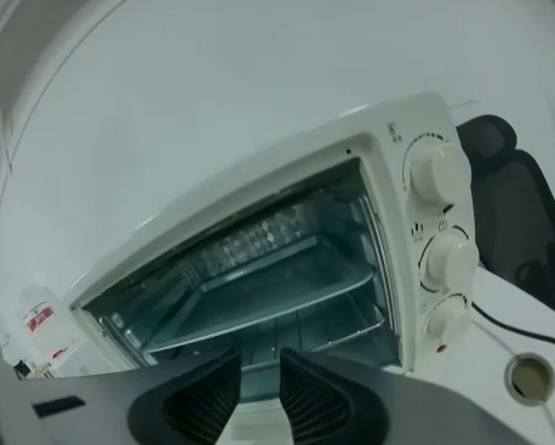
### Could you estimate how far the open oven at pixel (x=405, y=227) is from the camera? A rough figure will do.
approx. 11 cm

